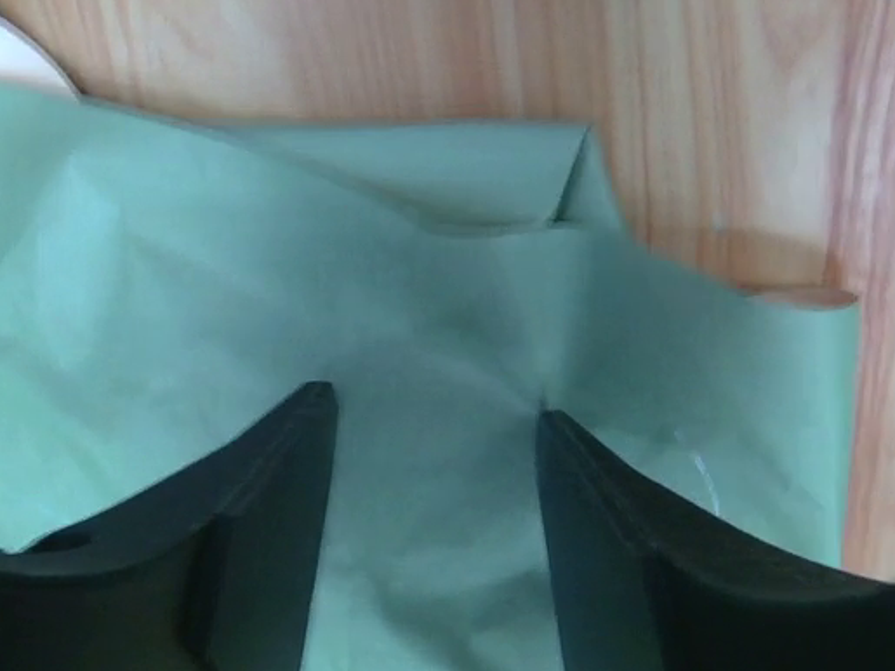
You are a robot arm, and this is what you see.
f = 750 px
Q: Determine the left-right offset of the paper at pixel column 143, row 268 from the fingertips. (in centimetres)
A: Left by 6 cm
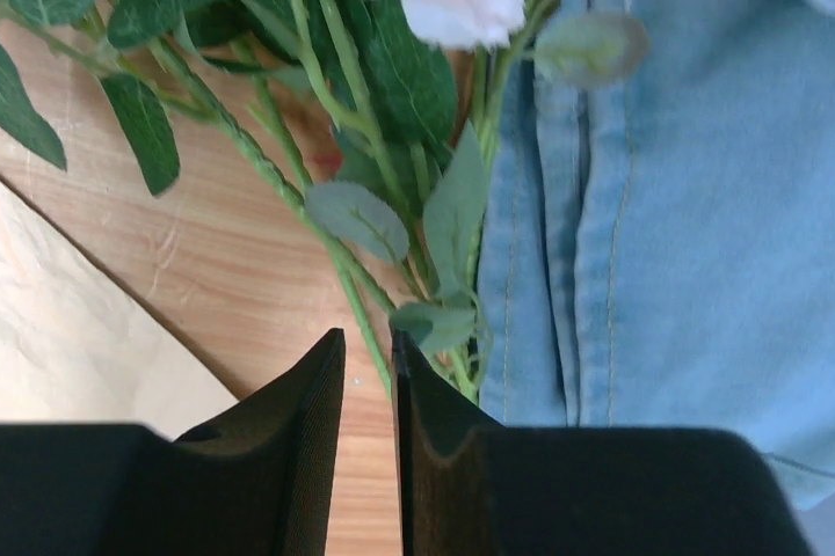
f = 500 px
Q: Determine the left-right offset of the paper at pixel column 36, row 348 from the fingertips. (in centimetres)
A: Left by 12 cm
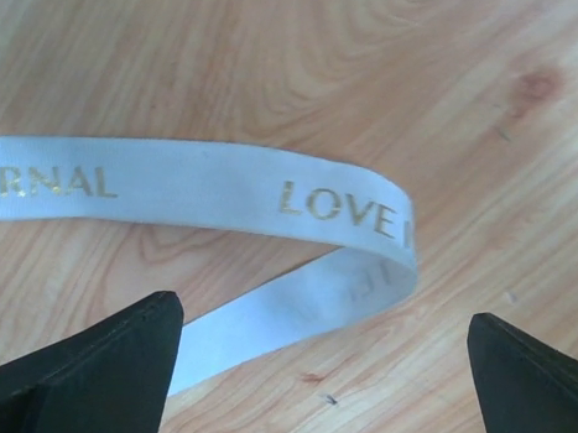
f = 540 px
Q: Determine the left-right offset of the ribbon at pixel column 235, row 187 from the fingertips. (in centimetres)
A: Left by 3 cm
